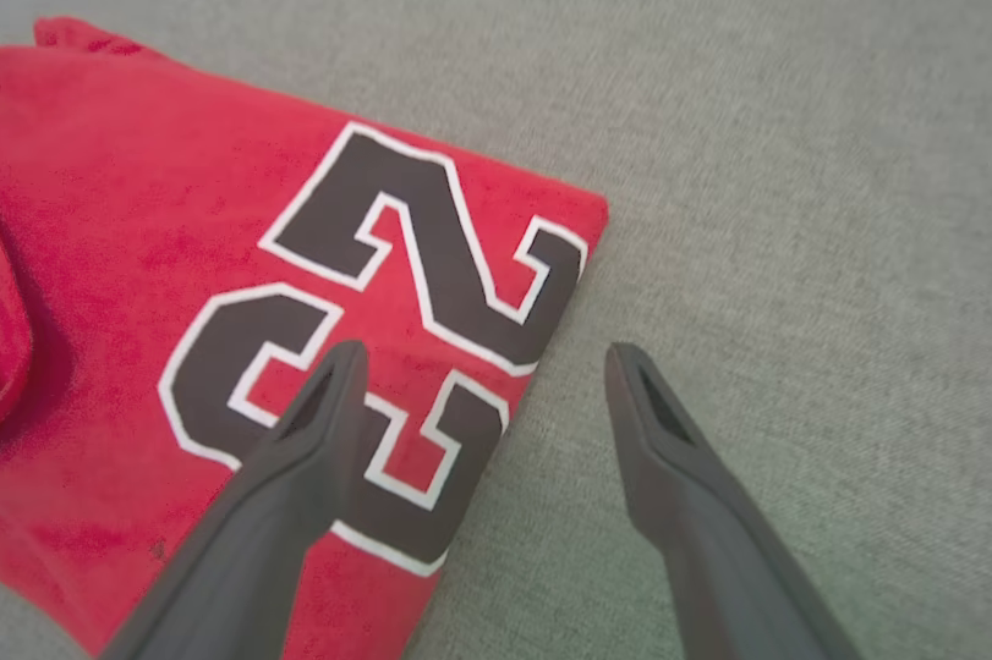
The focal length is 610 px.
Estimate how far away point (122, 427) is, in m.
0.138
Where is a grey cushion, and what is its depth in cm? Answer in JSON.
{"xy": [900, 99], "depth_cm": 19.4}
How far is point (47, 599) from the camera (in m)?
0.142
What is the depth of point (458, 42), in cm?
23.8
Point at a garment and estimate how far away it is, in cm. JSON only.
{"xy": [107, 227], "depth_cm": 15.4}
